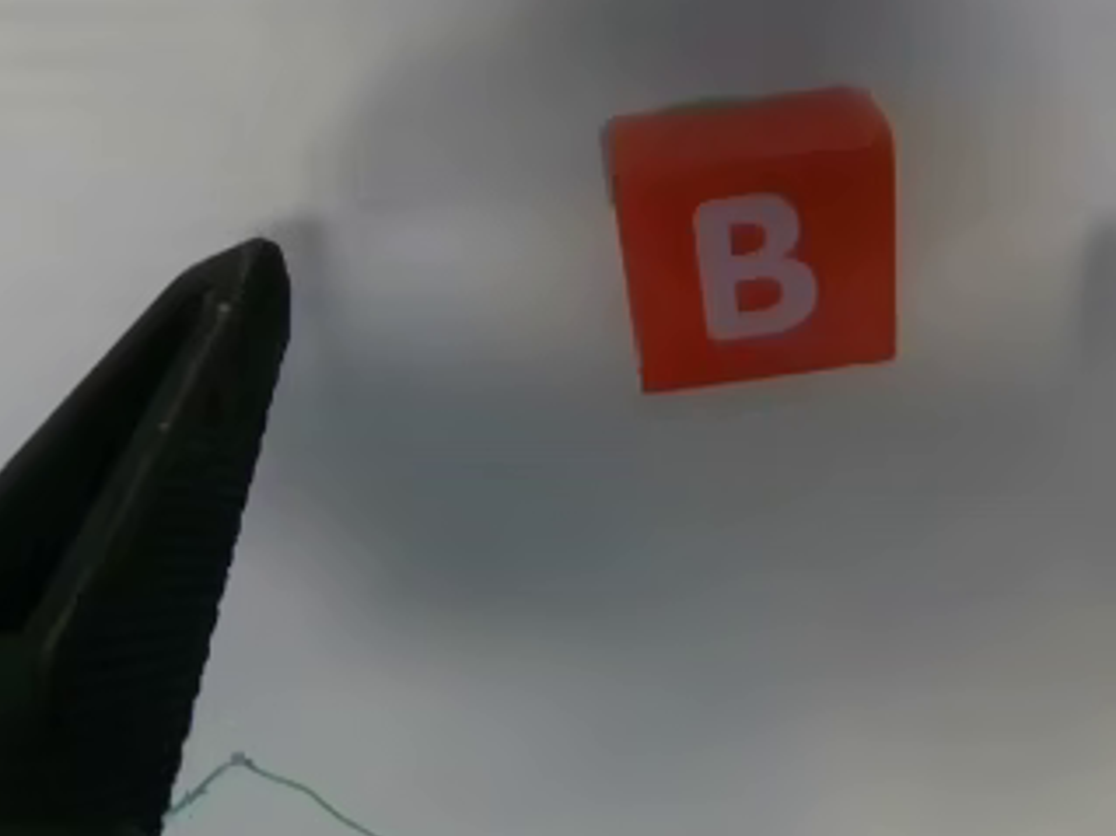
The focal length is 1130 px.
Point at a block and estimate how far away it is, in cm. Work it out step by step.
Pixel: (750, 180)
Opposite edges: (743, 101), (780, 372)
Apparent size = sqrt((780 - 743)^2 + (372 - 101)^2) = 274 px
Actual size: about 3.1 cm
Distance = focal length * actual size / apparent size = 1130 * 3.1 / 274 = 12.8 cm
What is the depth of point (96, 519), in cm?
8.6
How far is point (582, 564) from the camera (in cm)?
16.3
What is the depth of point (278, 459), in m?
0.151
